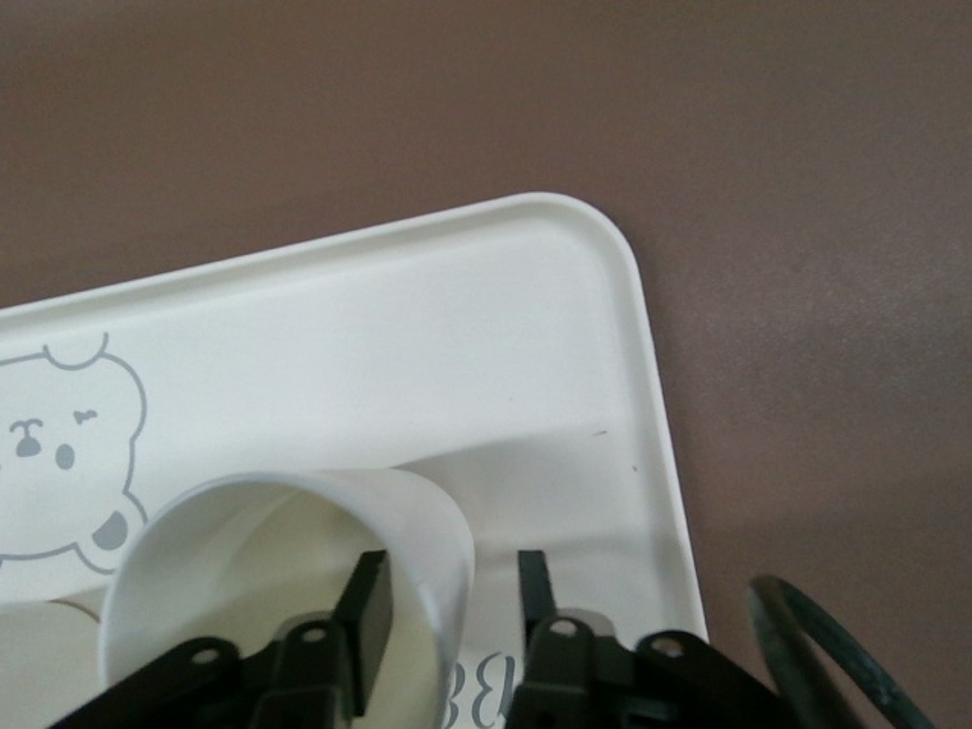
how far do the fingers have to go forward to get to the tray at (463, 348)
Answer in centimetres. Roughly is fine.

That'd be 5 cm.

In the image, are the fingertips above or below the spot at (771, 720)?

The fingertips appear above the spot at (771, 720) in the image.

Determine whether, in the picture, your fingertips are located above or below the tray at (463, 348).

In the picture, the fingertips are below the tray at (463, 348).

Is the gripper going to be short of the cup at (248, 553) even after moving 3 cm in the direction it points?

No

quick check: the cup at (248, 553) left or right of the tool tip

From what I can see, left.

